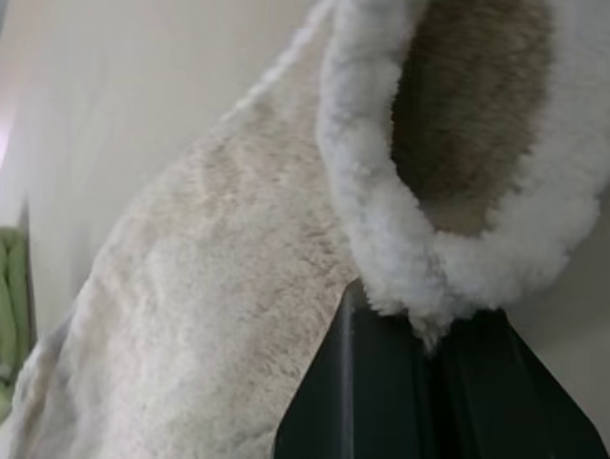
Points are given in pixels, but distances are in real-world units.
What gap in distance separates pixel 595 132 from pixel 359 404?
41 mm

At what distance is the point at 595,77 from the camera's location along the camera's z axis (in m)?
0.076

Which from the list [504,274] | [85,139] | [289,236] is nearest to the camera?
[504,274]

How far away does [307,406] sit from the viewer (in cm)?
6.7

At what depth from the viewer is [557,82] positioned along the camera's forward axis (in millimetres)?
77

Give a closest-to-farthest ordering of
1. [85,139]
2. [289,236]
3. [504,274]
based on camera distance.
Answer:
[504,274], [289,236], [85,139]

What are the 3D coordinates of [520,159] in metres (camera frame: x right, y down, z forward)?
(0.026, -0.008, 0.078)

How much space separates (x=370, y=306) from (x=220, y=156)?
0.095 metres

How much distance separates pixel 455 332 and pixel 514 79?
34mm

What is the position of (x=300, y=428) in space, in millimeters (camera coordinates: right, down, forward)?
(0, 20, 66)

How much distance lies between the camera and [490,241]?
72 millimetres

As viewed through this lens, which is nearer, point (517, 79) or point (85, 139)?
point (517, 79)

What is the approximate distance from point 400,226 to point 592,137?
25 millimetres

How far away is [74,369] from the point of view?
27.0cm

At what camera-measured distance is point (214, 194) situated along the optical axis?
0.520 feet

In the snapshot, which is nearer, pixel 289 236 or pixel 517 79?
pixel 517 79

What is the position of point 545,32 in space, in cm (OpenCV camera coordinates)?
(3.0, -2.4, 7.9)

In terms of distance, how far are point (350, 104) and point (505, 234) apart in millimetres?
23

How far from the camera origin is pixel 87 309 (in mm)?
252

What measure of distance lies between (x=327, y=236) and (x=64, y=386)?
0.206m

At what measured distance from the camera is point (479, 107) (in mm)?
87

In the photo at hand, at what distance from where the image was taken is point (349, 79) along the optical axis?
74mm
